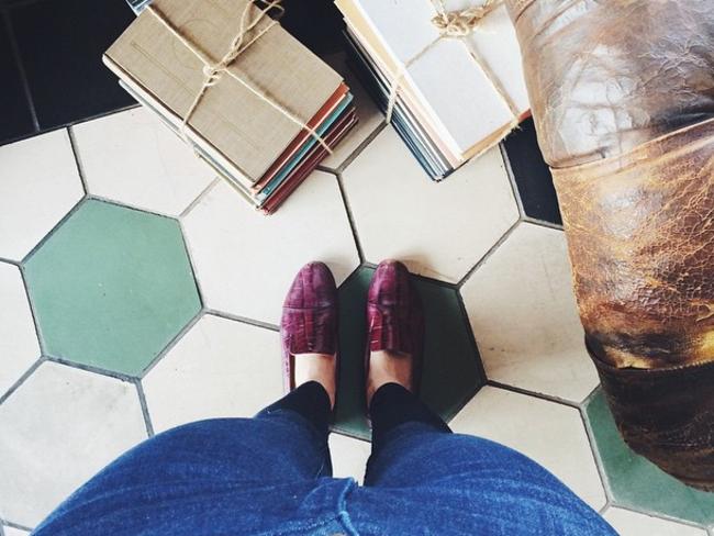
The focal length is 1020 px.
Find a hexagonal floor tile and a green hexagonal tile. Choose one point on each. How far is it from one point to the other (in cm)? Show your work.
Hexagonal floor tile: at (530, 315), depth ≈ 155.3 cm
Green hexagonal tile: at (112, 288), depth ≈ 156.7 cm
Offset in the image plane ≈ 63.8 cm
Depth offset = 156.7 - 155.3 = 1.4 cm
Total distance = sqrt(offset in the image plane^2 + depth offset^2) = sqrt(63.8^2 + 1.4^2) = 63.8 cm
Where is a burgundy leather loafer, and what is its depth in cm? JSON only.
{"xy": [395, 317], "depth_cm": 151.8}
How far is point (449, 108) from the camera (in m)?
1.365
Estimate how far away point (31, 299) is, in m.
1.567
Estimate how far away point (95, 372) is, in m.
1.561
